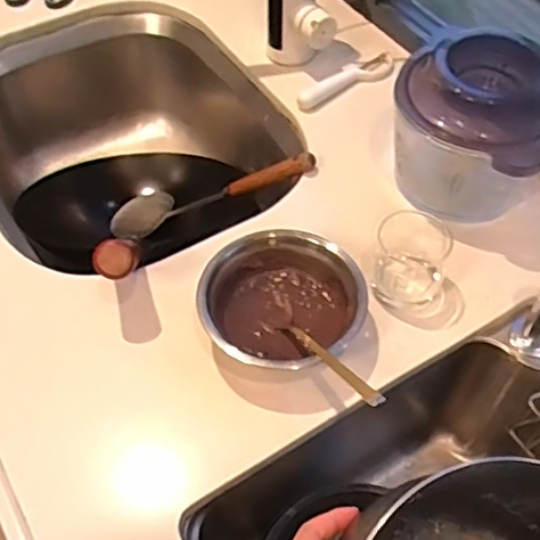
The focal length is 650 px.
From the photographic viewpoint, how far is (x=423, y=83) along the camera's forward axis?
66.2 cm

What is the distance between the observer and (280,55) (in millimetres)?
876

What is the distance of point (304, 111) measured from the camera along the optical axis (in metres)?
0.826

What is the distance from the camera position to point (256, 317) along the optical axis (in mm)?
618

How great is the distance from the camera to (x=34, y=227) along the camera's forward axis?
853 mm

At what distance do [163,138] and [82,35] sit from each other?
0.617 feet

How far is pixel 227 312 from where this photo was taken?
0.615 metres

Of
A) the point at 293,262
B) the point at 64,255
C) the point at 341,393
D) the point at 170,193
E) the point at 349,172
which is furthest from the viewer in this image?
the point at 170,193

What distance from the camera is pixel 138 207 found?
3.211 feet

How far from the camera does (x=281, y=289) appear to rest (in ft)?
2.113

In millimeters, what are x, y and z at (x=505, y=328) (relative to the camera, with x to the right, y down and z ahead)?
(237, 59, 651)

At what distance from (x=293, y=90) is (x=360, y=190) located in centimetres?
18.9

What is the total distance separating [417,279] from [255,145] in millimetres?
405

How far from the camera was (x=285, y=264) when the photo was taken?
66.3 cm

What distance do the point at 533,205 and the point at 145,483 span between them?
21.15 inches

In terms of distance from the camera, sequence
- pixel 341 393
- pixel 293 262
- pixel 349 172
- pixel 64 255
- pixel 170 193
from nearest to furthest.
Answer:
pixel 341 393, pixel 293 262, pixel 349 172, pixel 64 255, pixel 170 193

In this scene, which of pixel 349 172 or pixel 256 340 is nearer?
pixel 256 340

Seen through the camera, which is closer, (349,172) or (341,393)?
(341,393)

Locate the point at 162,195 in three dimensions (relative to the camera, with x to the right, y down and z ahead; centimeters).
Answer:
(-15.7, -10.8, 96.0)

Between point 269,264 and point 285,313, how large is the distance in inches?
2.37

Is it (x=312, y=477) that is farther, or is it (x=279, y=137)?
(x=279, y=137)

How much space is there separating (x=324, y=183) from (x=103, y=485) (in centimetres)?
42.3

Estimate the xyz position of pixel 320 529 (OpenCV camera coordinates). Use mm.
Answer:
(34, 174, 427)
